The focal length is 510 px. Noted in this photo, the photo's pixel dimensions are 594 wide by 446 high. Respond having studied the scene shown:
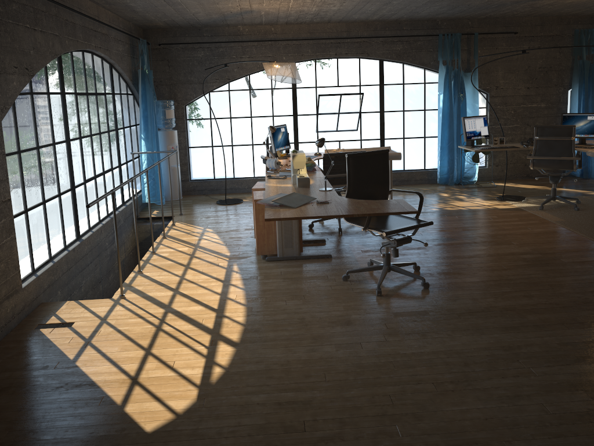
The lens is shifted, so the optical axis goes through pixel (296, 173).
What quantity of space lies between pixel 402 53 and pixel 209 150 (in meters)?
16.3

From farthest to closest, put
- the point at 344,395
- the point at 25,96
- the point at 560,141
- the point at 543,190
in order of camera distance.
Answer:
1. the point at 25,96
2. the point at 543,190
3. the point at 560,141
4. the point at 344,395

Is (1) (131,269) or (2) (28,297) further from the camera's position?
(1) (131,269)

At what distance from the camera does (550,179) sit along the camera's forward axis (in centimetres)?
634

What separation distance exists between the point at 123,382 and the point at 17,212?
17.0 metres

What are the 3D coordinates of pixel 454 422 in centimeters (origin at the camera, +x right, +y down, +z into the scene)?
(71, 112, 231)

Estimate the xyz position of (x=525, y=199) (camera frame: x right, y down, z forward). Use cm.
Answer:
(290, 33, 650)

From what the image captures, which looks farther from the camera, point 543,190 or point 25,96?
point 25,96

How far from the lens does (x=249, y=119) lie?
22159 mm

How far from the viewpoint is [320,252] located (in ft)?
15.9

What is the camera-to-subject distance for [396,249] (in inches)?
155

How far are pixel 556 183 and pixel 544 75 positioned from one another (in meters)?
2.47

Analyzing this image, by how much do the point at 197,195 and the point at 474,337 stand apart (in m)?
5.52

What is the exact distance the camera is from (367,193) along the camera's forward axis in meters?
4.15

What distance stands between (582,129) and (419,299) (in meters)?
3.97

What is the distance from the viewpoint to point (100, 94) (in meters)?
5.65

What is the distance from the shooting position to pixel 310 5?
606 cm

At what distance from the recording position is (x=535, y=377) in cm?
264

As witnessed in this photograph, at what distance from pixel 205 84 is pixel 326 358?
557 centimetres

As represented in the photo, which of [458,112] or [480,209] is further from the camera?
[458,112]

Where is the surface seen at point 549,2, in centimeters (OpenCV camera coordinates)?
(321, -217, 652)

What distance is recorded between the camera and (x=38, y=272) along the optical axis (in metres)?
3.92

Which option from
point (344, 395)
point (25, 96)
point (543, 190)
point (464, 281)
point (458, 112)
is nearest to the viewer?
point (344, 395)
